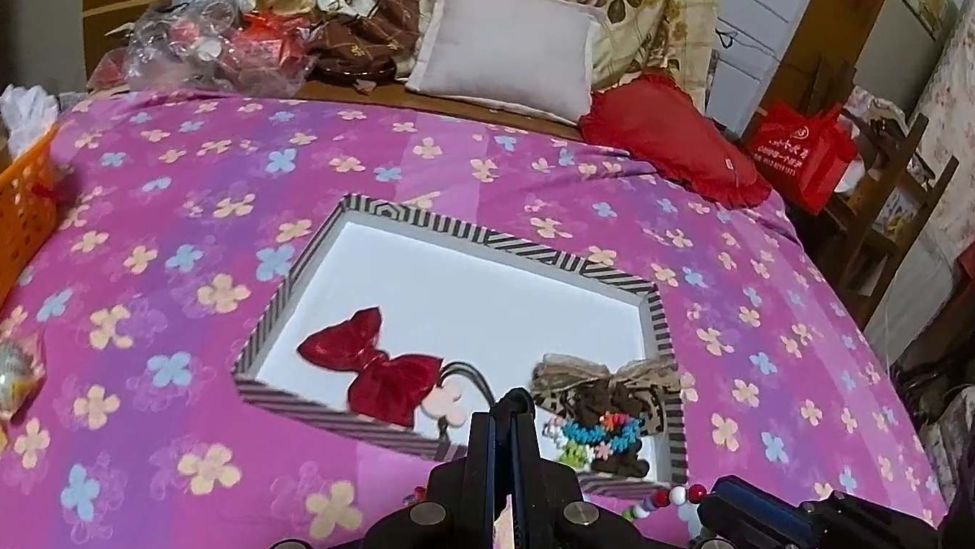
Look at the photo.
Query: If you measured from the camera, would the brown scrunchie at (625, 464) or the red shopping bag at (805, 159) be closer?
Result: The brown scrunchie.
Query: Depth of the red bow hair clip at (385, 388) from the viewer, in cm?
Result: 29.3 cm.
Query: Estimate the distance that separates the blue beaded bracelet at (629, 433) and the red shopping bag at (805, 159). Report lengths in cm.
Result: 123.4 cm.
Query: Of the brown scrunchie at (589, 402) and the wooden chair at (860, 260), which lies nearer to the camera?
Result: The brown scrunchie.
